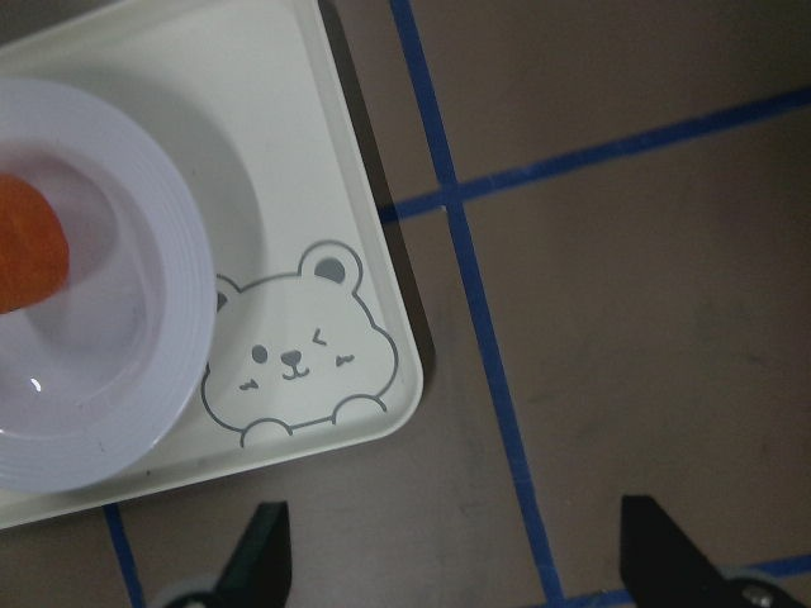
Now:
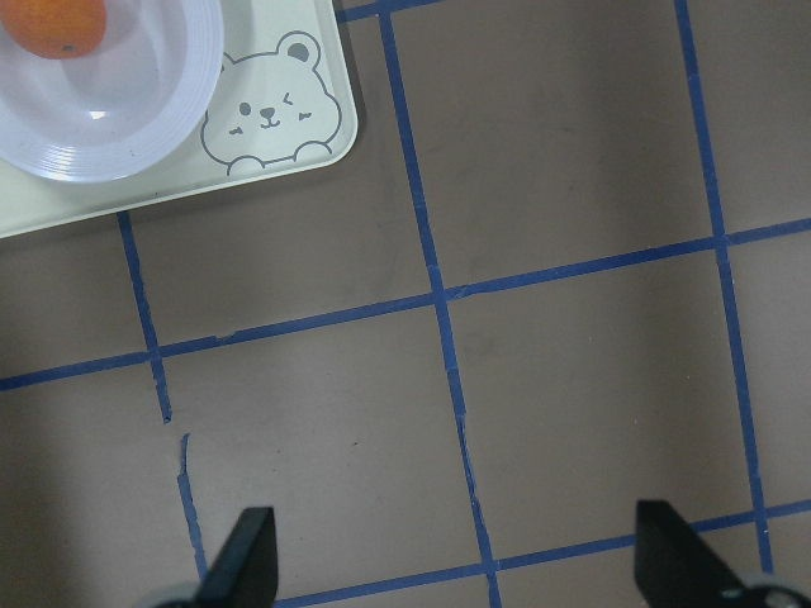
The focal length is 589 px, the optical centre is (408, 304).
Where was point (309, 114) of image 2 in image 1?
[351, 357]
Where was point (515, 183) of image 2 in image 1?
[669, 443]
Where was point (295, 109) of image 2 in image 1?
[331, 351]
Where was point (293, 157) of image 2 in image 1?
[331, 419]
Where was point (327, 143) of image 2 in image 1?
[379, 397]
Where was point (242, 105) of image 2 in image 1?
[256, 349]
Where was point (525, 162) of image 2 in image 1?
[684, 412]
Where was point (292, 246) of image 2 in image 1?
[338, 541]
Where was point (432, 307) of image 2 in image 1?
out of view
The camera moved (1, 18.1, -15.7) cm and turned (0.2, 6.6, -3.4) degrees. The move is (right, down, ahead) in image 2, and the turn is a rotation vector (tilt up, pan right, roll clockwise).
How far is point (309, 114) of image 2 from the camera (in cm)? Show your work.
Match in image 1: (351, 357)
Lens distortion: small
Without the rotation = (351, 357) rotated by (-0.2, -6.6, 3.4) degrees = (278, 354)
Parallax in y = 354 - 114 = 240 px
Pixels from centre = 354 - 304 = 50 px
Depth = (focal length * move down - pixels from centre * move ahead) / parallax = (589 * 18.1 - 50 * (-15.7)) / 240 = (10660.9 - (-785)) / 240 = 11445.9 / 240 = 47.7 cm
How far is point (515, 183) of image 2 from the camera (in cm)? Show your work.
Match in image 1: (669, 443)
Lens distortion: small
Without the rotation = (669, 443) rotated by (-0.2, -6.6, 3.4) degrees = (583, 452)
Parallax in y = 452 - 183 = 269 px
Pixels from centre = 452 - 304 = 148 px
Depth = (focal length * move down - pixels from centre * move ahead) / parallax = (589 * 18.1 - 148 * (-15.7)) / 269 = (10660.9 - (-2323.6)) / 269 = 12984.5 / 269 = 48.3 cm
